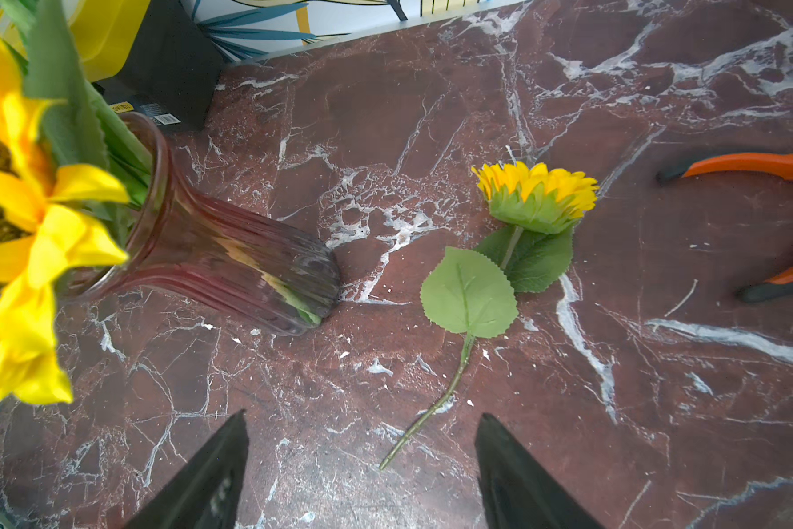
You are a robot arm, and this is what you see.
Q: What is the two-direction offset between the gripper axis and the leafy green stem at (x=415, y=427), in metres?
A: 0.048 metres to the right and 0.155 metres down
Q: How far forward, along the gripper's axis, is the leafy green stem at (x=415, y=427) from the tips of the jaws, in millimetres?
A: Approximately 112 millimetres
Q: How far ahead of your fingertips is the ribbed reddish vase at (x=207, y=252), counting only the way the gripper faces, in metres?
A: Approximately 0.108 metres
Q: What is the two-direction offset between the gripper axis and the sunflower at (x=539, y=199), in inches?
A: 5.3 inches to the right and 0.9 inches up
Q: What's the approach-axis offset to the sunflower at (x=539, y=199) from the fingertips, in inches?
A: Approximately 6.2 inches
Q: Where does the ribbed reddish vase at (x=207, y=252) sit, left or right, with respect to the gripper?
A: Left
